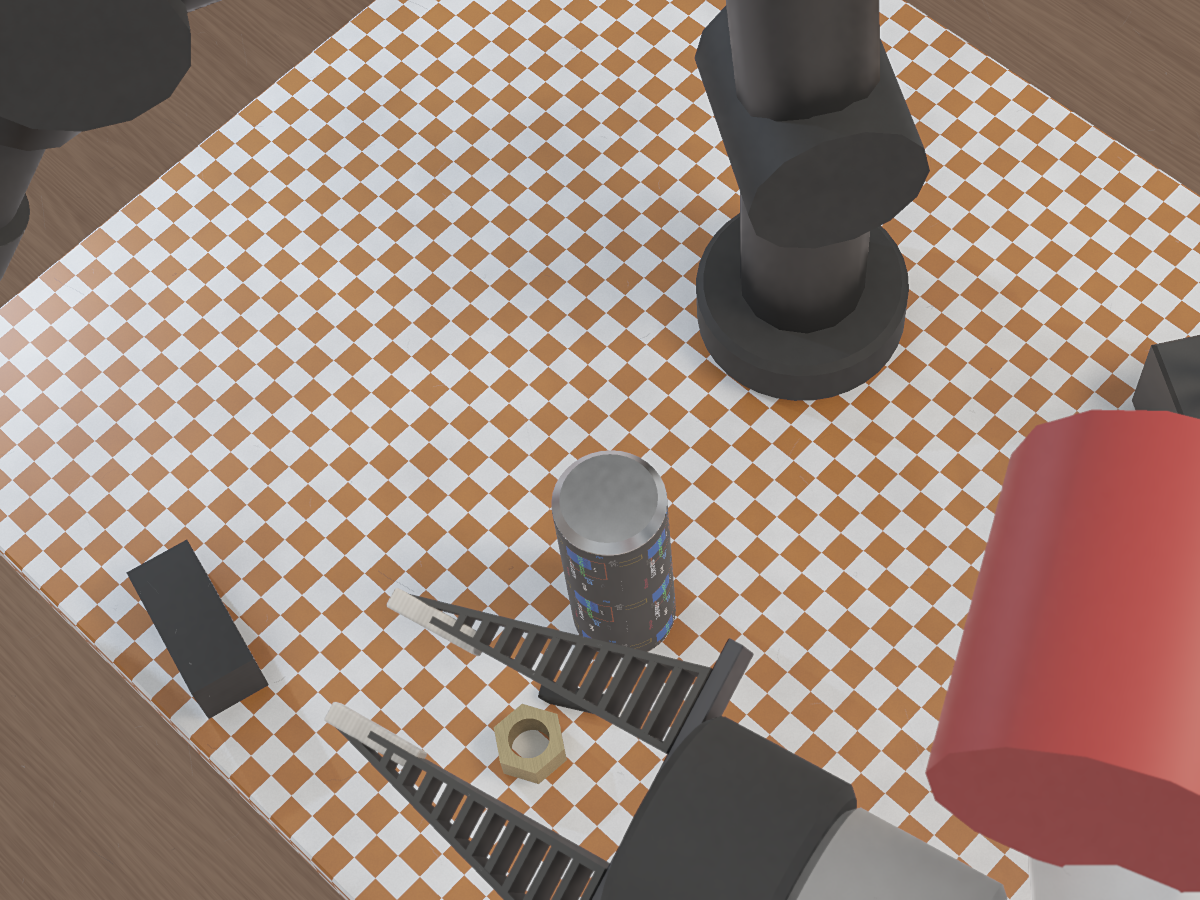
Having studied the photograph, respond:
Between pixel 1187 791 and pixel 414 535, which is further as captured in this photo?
pixel 414 535

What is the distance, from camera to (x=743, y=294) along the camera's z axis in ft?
3.516

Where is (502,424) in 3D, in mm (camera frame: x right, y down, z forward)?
(-53, -14, 1088)

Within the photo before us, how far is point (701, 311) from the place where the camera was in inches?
42.38

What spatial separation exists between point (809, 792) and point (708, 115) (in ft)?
2.005

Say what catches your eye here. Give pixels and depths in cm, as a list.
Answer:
- block (197, 629): 100.5 cm
- can (616, 549): 90.5 cm

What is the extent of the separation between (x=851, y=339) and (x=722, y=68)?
0.614 feet

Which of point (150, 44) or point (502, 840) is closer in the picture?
point (502, 840)

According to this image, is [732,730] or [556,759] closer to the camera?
[732,730]

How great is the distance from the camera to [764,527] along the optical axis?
1.050m

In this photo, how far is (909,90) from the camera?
117.3 centimetres

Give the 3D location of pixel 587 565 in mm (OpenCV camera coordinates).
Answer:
(-6, 53, 922)

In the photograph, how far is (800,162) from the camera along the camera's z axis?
35.32 inches

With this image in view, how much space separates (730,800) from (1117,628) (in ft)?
0.659

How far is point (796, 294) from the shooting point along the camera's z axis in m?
1.030

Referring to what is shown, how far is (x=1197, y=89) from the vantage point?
2.263 m

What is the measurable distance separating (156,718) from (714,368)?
1075 millimetres

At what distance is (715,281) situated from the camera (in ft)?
3.544
